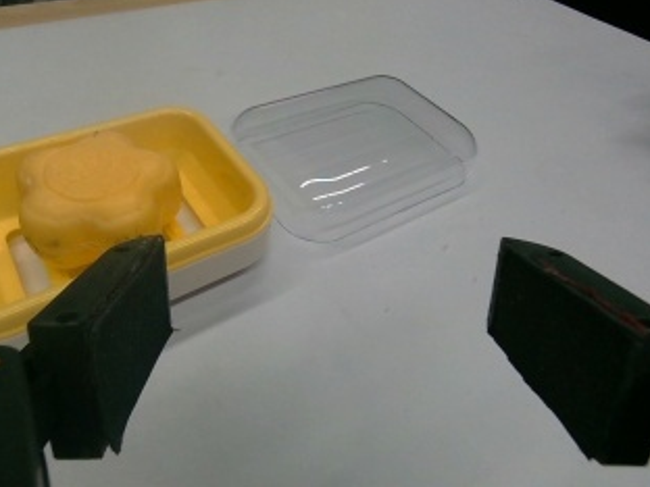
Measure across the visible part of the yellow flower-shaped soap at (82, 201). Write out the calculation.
Real size: about 6.1 cm
Edge pixels: (19, 222), (176, 171)
Size in the image = sqrt((176 - 19)^2 + (222 - 171)^2) = 165 px
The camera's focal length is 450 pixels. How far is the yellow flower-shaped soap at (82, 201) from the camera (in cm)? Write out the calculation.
Depth = focal length * real size / size in the image = 450 * 6.1 / 165 = 16.6 cm
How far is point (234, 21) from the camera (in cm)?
38.5
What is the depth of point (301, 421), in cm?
16.7
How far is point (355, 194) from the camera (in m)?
0.254
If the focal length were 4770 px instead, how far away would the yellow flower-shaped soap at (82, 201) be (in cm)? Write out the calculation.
Depth = focal length * real size / size in the image = 4770 * 6.1 / 165 = 176.3 cm
